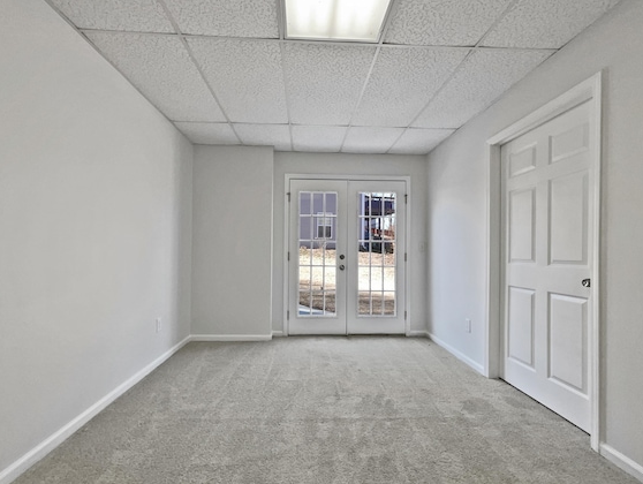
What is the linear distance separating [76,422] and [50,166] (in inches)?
58.0

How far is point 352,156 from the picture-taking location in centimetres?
496

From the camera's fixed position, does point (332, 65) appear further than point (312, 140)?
No

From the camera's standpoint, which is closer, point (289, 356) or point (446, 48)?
point (446, 48)

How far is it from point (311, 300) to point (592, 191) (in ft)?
11.0

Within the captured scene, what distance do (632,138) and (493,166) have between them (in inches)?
56.5

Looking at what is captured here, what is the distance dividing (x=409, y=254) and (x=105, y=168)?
3.60 metres

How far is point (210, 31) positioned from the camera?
7.33 ft

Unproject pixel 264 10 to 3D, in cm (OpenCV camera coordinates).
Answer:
(-30, -123, 205)

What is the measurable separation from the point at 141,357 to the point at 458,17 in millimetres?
3324

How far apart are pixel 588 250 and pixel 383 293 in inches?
114

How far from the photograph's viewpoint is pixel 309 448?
2.05 meters

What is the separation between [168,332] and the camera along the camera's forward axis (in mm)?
3863

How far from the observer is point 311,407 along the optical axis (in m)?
2.62

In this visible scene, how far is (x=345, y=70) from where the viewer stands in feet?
8.95

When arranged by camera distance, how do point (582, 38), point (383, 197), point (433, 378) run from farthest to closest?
point (383, 197), point (433, 378), point (582, 38)

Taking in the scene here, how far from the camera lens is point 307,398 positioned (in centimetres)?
279

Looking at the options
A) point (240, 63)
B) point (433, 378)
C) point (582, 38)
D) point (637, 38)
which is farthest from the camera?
point (433, 378)

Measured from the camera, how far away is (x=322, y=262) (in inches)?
193

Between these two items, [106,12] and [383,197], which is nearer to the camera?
[106,12]

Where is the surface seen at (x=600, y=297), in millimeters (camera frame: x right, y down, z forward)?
(1495, 301, 2055)

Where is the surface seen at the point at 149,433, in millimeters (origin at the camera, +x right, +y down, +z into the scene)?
(-1005, 1120, 2201)

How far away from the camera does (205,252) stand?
458 cm
